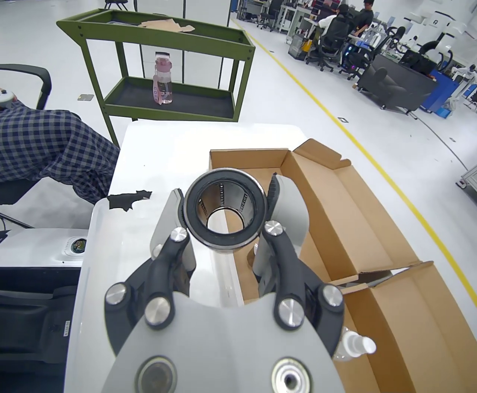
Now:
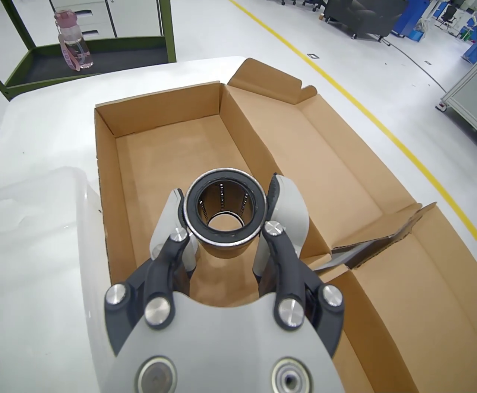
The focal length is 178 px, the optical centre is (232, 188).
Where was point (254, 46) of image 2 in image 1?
[292, 106]
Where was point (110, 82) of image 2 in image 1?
[203, 128]
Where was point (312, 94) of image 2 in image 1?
[347, 165]
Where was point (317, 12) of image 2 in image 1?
[351, 81]
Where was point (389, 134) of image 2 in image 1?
[407, 201]
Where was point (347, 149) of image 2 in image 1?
[370, 210]
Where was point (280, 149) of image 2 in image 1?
[326, 203]
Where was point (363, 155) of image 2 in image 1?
[382, 217]
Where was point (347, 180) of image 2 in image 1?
[369, 234]
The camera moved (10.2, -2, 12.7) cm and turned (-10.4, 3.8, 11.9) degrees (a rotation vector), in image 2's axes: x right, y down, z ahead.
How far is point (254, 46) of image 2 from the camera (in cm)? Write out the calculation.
Same point in image 1: (292, 106)
Lens distortion: too large to triangulate
Depth: about 171.8 cm
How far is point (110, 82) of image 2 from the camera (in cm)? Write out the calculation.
Same point in image 1: (203, 128)
Lens distortion: too large to triangulate
Depth: about 38.9 cm
